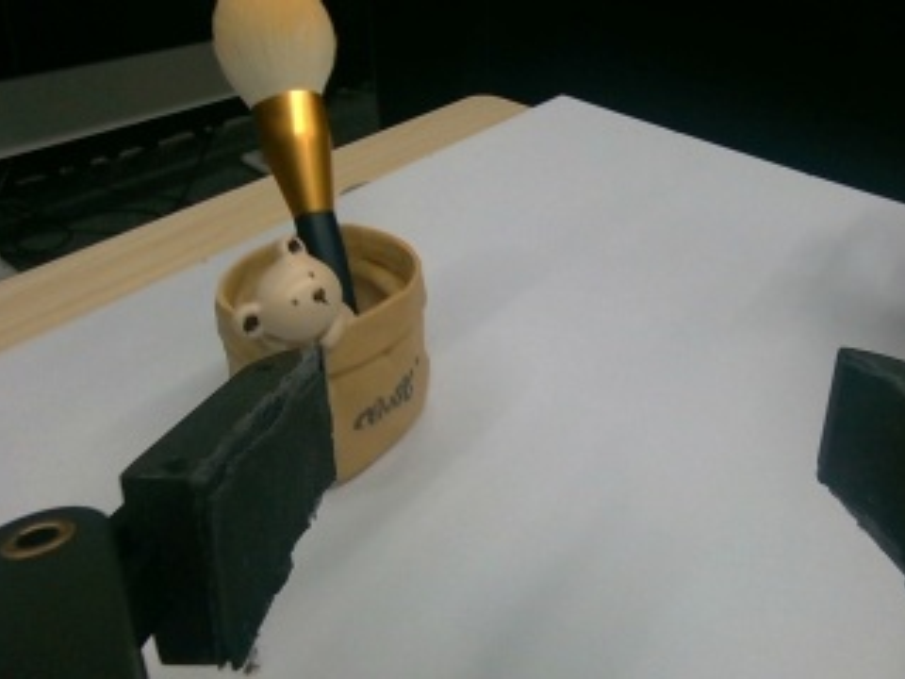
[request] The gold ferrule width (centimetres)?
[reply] ~2.4 cm
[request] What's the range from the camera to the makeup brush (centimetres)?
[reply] ~22.8 cm
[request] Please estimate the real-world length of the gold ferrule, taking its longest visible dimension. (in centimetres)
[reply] ~4.4 cm
